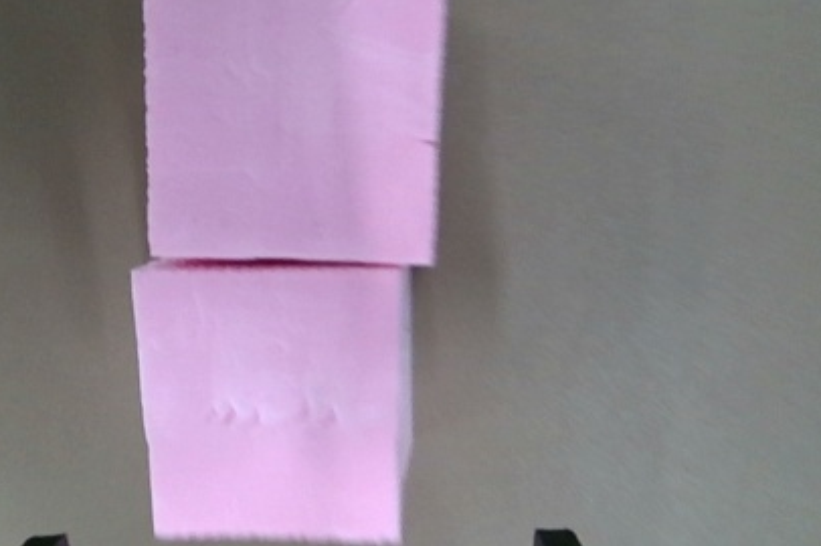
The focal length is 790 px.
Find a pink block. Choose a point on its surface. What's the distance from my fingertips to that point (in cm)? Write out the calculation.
Where the fingertips would meet: pixel (303, 544), depth ≈ 16.4 cm
Pink block: pixel (294, 85), depth ≈ 15.5 cm
Forward = object depth - fingertip depth = 15.5 - 16.4 = -0.9 cm
Right of the fingertips ≈ -0.1 cm
Down from the fingertips ≈ -9.4 cm
Straight-line distance = sqrt(forward^2 + right^2 + down^2) = sqrt((-0.9)^2 + (-0.1)^2 + (-9.4)^2) = 9.4 cm
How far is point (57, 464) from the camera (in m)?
0.251
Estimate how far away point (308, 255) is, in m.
0.160
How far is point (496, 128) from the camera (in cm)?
21.5
